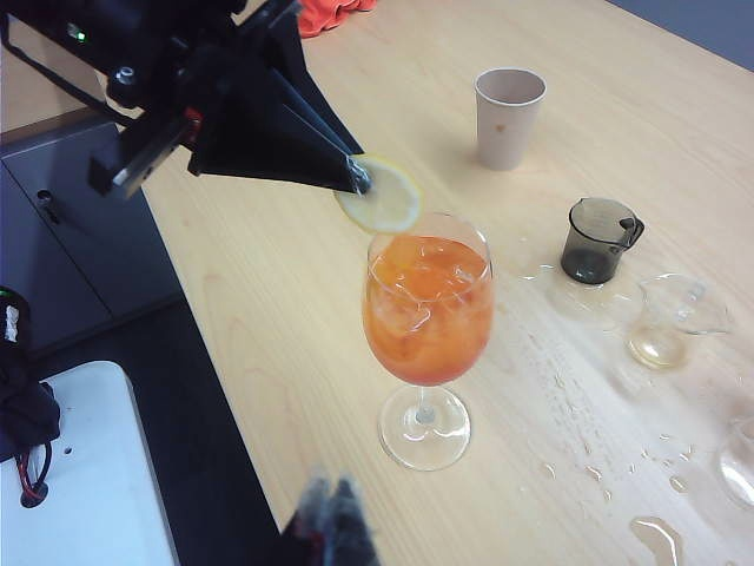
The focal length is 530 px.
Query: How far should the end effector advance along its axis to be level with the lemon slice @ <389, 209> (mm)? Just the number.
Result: 187
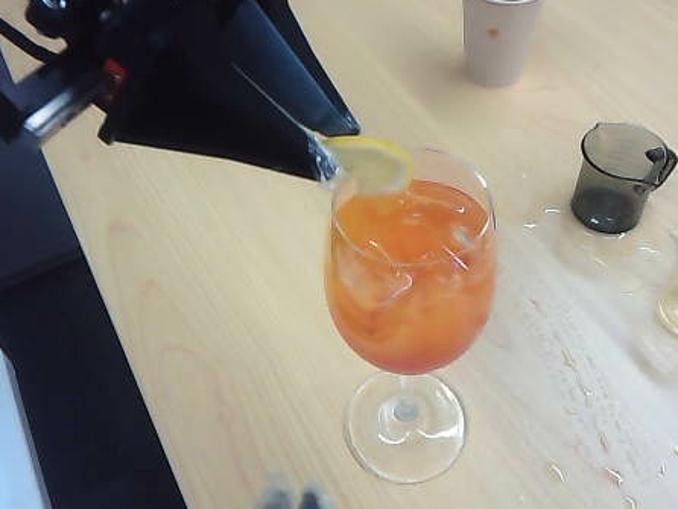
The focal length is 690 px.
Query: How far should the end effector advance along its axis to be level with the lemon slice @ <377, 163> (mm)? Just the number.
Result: 187
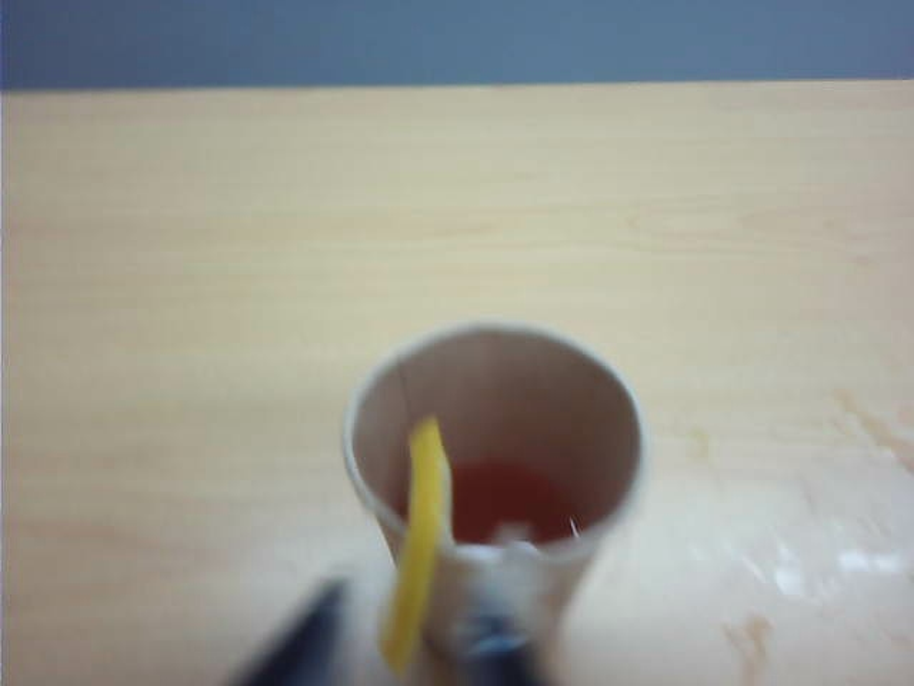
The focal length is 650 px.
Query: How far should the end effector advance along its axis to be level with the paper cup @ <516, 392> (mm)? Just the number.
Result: 99
